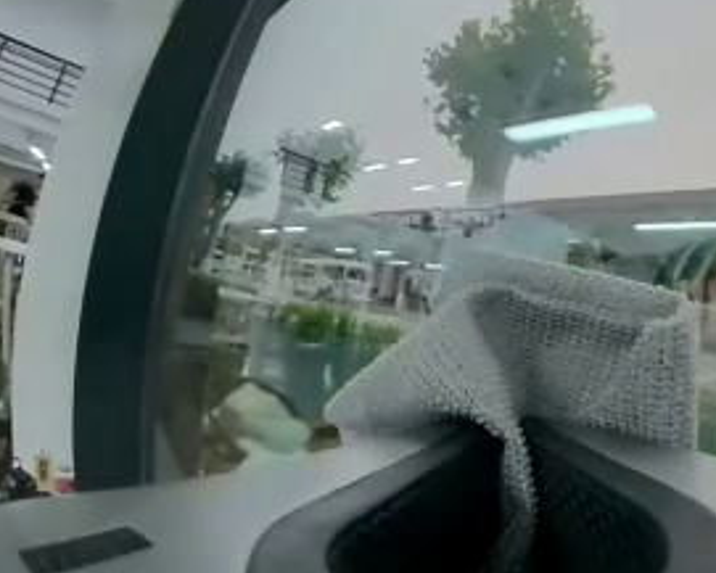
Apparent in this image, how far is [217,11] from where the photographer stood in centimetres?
69.9

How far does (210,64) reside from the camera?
71.4 centimetres

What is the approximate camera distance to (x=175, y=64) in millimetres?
682

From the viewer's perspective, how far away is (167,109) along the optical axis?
2.264ft

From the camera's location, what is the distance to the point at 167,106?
0.690 metres

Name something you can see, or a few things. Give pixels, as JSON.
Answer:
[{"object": "cloth", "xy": [529, 331]}]
